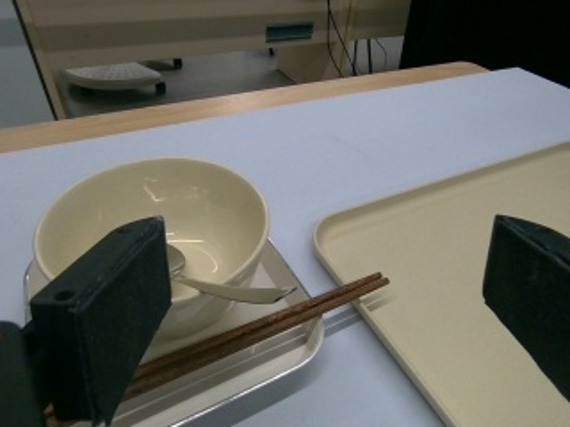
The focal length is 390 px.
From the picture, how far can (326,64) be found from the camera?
5.802 feet

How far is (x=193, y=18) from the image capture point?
133.5 cm

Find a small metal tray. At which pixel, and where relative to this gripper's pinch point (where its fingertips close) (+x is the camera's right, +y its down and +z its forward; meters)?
(284, 351), offset (-0.011, 0.073, 0.113)

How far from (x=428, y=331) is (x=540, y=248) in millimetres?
180

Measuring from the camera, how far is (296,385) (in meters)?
0.21

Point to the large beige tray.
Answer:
[487, 232]

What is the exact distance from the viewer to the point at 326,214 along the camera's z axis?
1.071 ft

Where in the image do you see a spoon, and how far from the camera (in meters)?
(212, 287), 0.176 meters

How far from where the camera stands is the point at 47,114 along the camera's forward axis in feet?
4.14

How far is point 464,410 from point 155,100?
1811 mm

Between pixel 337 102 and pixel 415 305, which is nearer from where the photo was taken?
pixel 415 305

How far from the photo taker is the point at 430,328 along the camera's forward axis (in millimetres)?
243

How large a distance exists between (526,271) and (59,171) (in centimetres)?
37.1

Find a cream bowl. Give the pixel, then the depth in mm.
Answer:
(177, 209), 265 mm

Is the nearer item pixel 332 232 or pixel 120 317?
pixel 120 317

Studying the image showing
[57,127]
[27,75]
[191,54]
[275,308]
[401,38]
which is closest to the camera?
[275,308]

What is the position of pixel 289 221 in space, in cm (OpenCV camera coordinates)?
(0.4, 0.7, 31.7)

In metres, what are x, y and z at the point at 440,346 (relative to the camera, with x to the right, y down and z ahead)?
(0.095, 0.081, 0.234)

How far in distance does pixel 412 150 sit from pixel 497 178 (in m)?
0.09

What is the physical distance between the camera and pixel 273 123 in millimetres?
444

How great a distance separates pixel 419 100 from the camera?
52.3 cm
